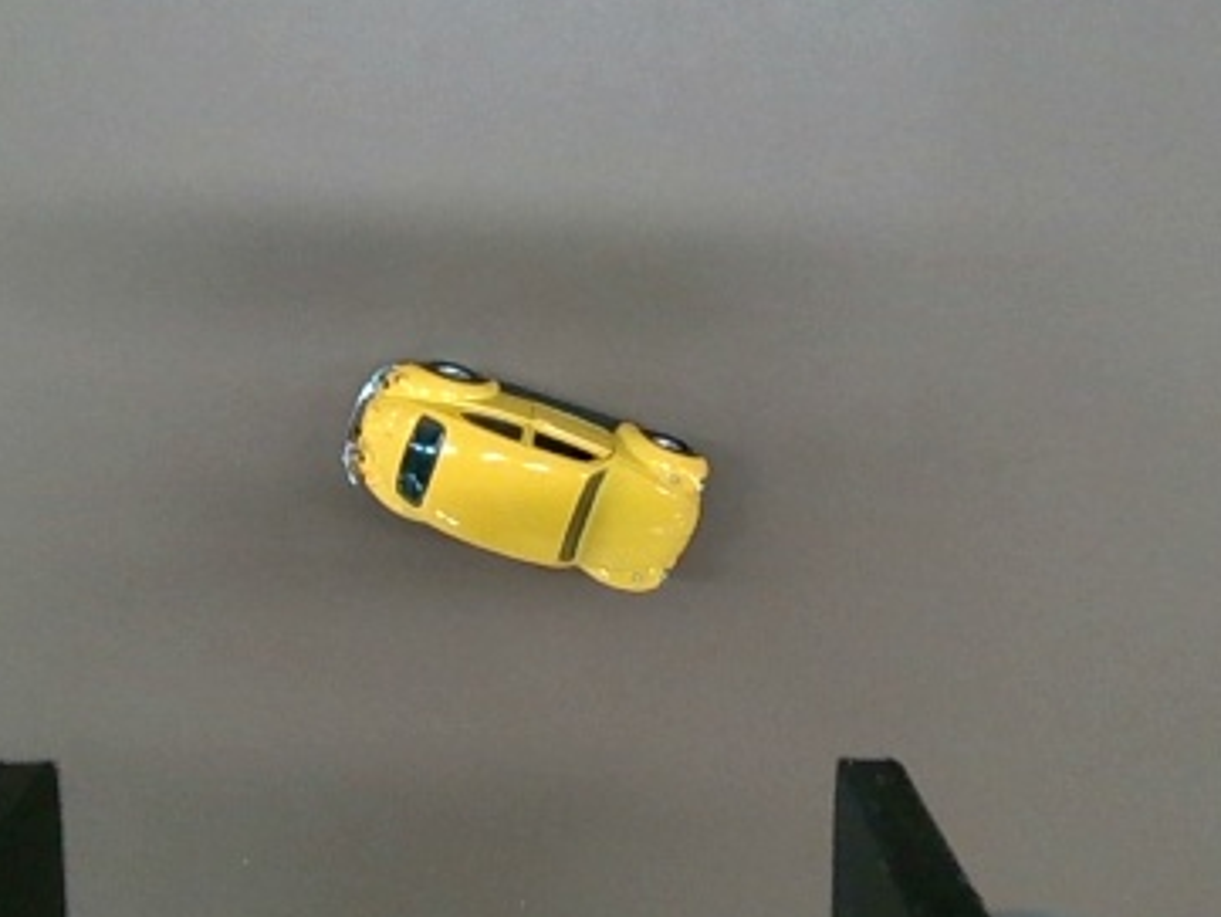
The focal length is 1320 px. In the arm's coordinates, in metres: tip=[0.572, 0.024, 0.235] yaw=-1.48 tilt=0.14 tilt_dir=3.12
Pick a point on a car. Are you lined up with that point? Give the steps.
Car: at (529, 472)
Spot straight below the gripper: (513, 312)
Gap right in the picture ≈ 0.005 m
Gap up in the picture ≈ -0.038 m
Picture right, in the arm's axes = (cos(yaw), sin(yaw)) = (cos(-1.48), sin(-1.48)) = (0.091, -0.996)
Picture up, in the arm's axes = (-sin(yaw), cos(yaw)) = (0.996, 0.091)
Move = gap right × picture right + gap up × picture up = 0.005 × (0.091, -0.996) + (-0.038) × (0.996, 0.091) = (-0.037, -0.008) m
Goal = tip + move = (0.572, 0.024) + (-0.037, -0.008) = (0.535, 0.016) m
Distance to move = √((-0.037)² + (-0.008)²) = 0.038 m
Lined up (within 0.02 m)? 0.038 ≥ 0.02, so no
